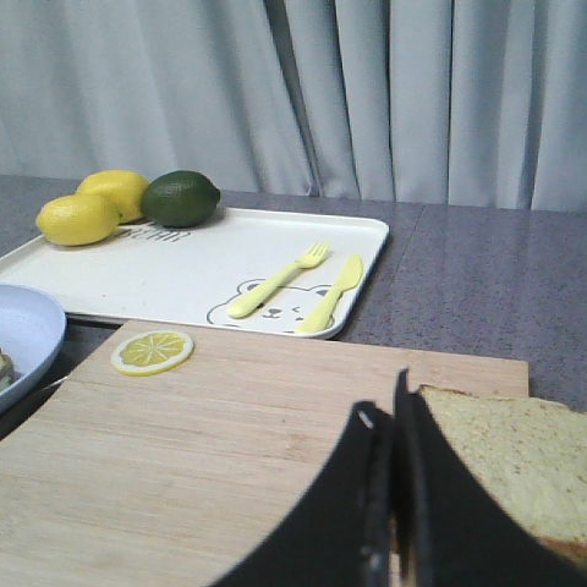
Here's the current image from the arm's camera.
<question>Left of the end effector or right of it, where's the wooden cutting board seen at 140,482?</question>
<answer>left</answer>
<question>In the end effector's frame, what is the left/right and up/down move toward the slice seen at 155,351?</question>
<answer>left: 6.8 inches; down: 5.5 inches</answer>
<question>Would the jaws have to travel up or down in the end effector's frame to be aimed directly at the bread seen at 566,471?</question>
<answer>down</answer>
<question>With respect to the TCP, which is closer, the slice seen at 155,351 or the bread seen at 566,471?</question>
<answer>bread</answer>
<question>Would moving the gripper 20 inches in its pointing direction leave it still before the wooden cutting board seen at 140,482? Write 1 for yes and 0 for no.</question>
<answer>0</answer>
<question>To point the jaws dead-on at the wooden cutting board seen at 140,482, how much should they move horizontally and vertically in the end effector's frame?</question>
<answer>left: 5.5 inches; down: 6.2 inches</answer>
